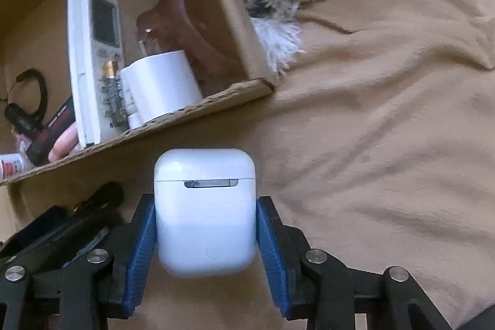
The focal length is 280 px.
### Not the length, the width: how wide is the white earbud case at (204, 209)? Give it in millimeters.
~39 millimeters

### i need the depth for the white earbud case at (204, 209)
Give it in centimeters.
~10.4 centimeters

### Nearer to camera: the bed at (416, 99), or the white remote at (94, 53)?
The bed

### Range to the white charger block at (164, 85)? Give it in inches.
~6.5 inches

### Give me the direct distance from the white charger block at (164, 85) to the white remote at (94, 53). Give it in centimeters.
~5.8 centimeters

